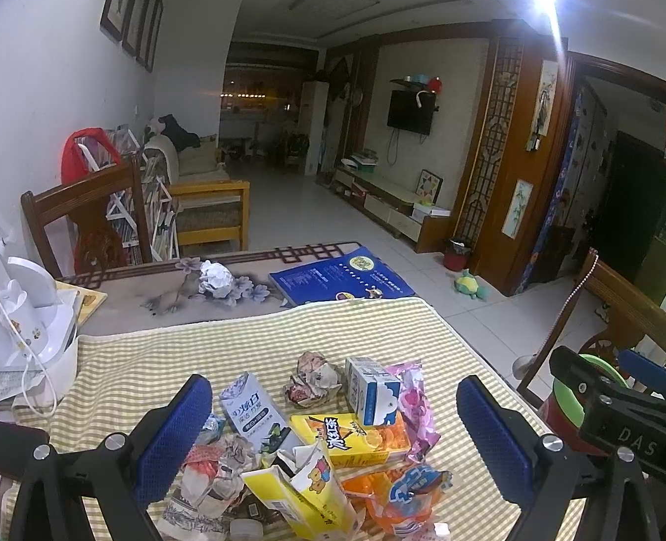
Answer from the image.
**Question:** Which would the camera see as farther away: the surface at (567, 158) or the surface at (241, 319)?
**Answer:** The surface at (567, 158)

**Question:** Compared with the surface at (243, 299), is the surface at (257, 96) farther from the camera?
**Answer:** Yes

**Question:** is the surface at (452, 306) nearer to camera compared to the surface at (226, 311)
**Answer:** No

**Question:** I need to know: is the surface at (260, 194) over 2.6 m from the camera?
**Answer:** Yes

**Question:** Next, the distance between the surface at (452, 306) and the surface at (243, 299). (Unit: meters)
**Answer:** Roughly 1.82 m

